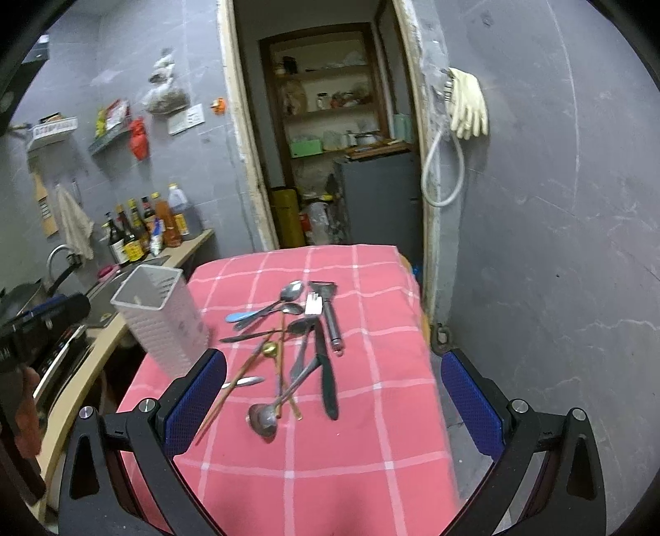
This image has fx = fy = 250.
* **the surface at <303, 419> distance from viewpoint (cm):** 26.5
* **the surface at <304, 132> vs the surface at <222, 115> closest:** surface at <222, 115>
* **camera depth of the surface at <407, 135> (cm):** 136.1
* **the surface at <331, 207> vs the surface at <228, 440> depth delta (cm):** 166.6
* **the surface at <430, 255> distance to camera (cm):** 106.1
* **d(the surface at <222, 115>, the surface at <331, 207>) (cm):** 122.9
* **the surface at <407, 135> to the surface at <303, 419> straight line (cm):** 161.0
